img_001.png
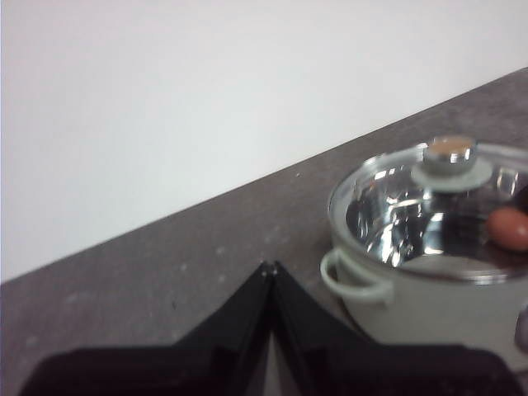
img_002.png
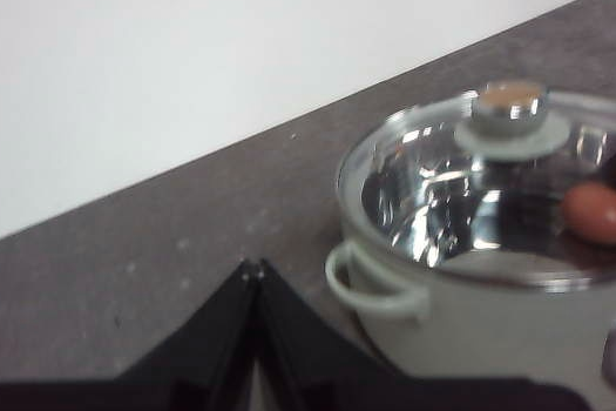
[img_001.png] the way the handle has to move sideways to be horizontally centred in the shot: left.
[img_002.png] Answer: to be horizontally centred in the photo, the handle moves left.
